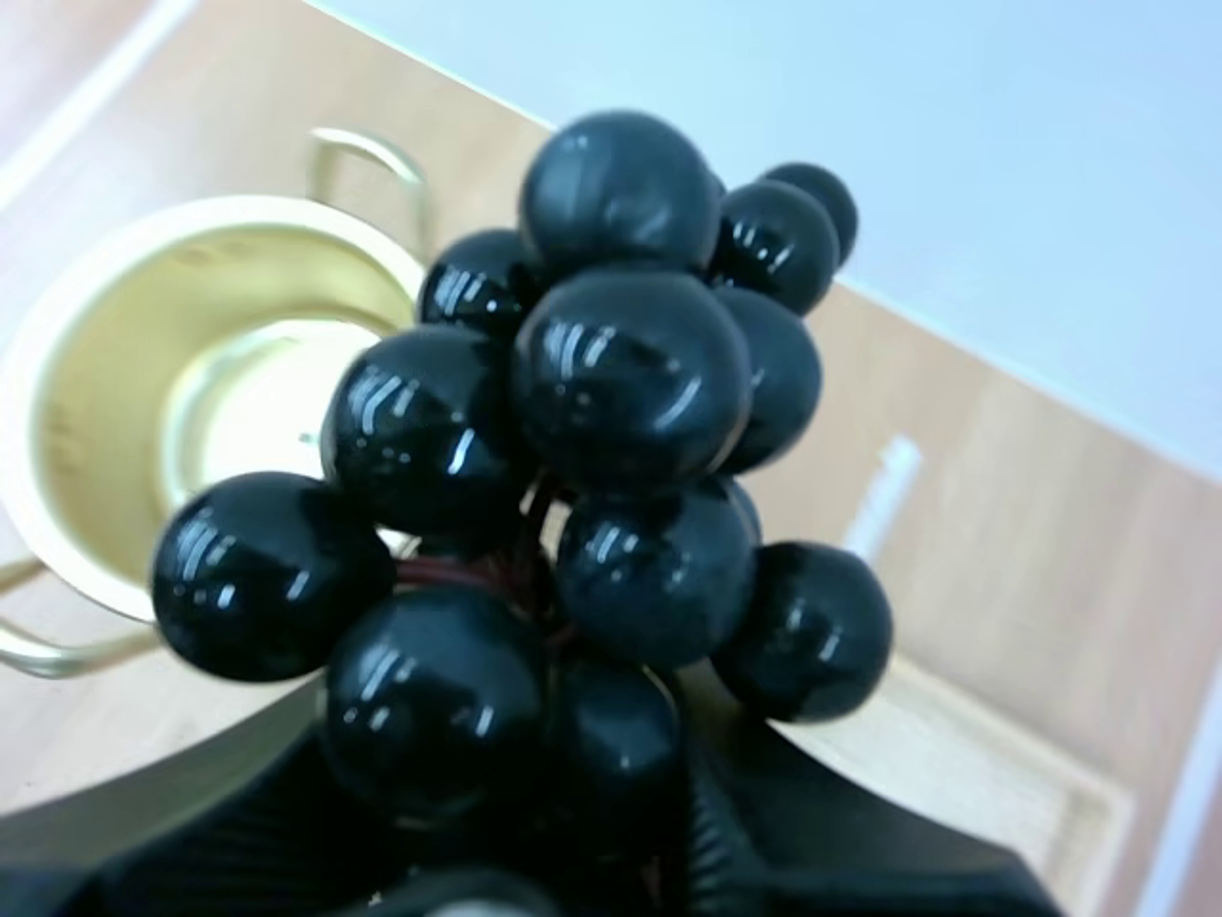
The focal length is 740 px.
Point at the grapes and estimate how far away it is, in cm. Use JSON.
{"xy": [594, 461], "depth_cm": 7.5}
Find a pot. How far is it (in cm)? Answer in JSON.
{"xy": [134, 402], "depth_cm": 29.2}
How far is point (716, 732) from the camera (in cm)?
8.4
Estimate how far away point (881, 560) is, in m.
0.327
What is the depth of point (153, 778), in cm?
7.1
